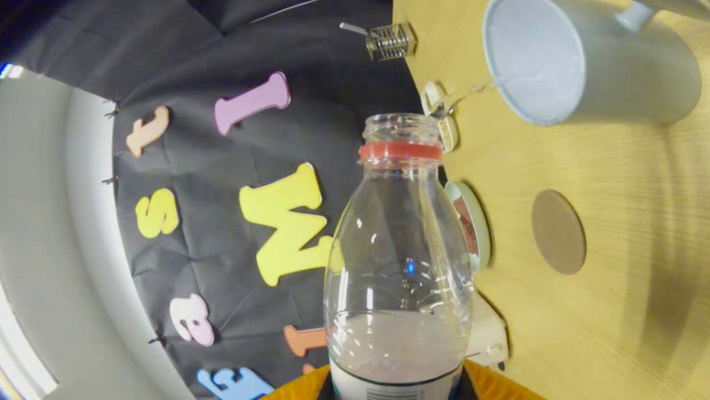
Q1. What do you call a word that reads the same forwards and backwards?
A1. A word that reads the same in both directions is called a palindrome.

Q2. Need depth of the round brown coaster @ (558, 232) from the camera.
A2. Approx. 263 mm

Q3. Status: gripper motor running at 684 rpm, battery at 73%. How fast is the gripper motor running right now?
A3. The gripper motor is running at 684 rpm.

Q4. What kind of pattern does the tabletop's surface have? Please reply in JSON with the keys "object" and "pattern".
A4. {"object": "tabletop", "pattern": "wood grain"}

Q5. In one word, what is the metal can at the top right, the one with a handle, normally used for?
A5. Watering

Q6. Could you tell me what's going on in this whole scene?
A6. A clear plastic bottle with a red ring around its neck is held up close to the camera, with a light wooden table behind it. On the table are a pale metal can, a round brown disc and a few other small items. Colourful cut-out letters are fixed to a black sheet beyond the table, and the whole view is turned on its side.

